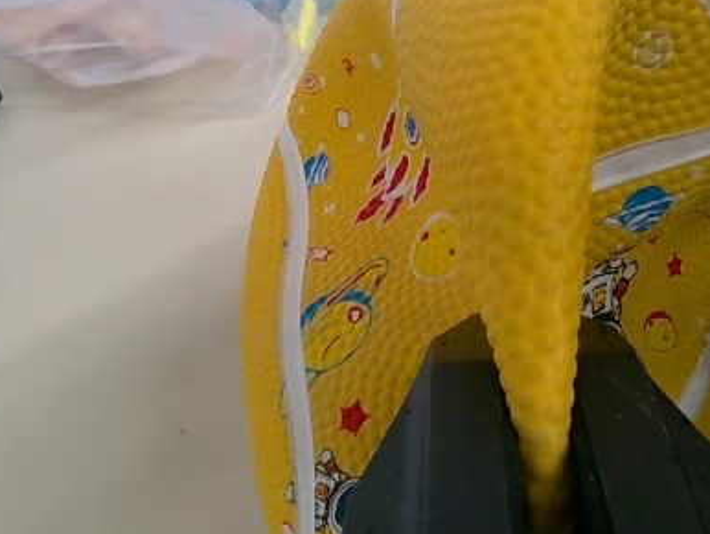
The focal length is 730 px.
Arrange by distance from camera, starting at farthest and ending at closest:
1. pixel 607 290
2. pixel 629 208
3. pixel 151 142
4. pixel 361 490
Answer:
pixel 151 142 → pixel 607 290 → pixel 629 208 → pixel 361 490

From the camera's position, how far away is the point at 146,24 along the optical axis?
38.0 centimetres

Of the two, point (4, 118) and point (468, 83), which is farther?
point (4, 118)

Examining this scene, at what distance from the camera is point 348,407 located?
4.60 inches

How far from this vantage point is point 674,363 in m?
0.135

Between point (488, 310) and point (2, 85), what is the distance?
1.325ft

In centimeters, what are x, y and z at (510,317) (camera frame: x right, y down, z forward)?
(1.4, 0.5, 6.6)

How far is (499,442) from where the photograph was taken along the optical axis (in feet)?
0.205

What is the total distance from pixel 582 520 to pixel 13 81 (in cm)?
41.4

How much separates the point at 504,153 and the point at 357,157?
0.246 ft

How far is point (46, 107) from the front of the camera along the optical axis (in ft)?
1.283

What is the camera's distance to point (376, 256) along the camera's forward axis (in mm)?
126

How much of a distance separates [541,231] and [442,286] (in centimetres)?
4.3

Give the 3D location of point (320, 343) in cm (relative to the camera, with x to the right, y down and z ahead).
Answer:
(-0.6, 1.3, 13.0)

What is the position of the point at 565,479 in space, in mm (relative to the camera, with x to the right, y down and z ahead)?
(19, 20, 65)

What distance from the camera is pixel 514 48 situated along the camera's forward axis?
71 millimetres

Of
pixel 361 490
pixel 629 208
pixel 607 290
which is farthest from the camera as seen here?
pixel 607 290

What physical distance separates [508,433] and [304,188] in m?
0.099

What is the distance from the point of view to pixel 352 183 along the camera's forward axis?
141mm

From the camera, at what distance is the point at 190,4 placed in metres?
0.375

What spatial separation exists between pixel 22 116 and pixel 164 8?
92 mm

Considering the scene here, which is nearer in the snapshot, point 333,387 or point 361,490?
point 361,490

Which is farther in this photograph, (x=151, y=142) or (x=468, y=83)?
(x=151, y=142)
